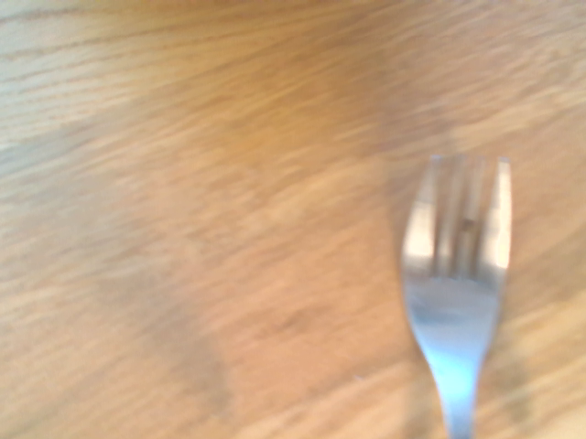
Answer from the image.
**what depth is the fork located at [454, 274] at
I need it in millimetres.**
Roughly 200 millimetres.

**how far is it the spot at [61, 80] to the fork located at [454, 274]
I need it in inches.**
Approximately 6.2 inches.

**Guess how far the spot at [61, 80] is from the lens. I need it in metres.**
0.202 metres from the camera.

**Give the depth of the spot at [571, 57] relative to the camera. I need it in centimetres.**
Roughly 20.8 centimetres.

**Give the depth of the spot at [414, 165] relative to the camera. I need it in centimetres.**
The depth is 20.2 centimetres.

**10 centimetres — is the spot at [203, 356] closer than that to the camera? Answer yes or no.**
No

